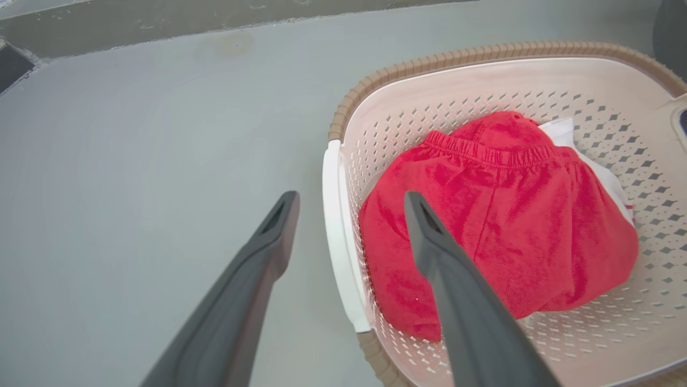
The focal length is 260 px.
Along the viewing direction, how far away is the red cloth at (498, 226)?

It's roughly 0.21 m from the lens.

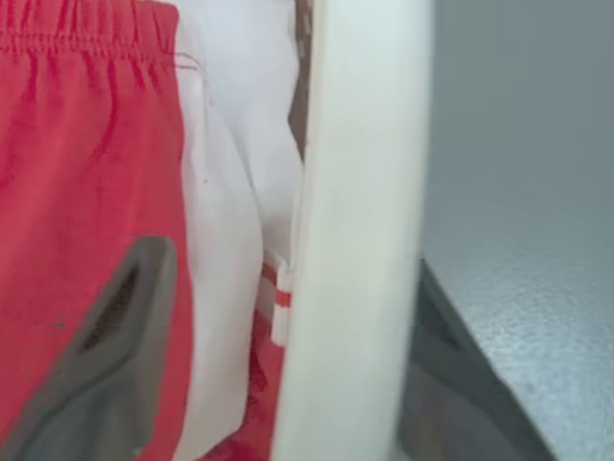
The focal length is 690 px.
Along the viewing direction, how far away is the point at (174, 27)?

It's roughly 0.16 m from the lens.

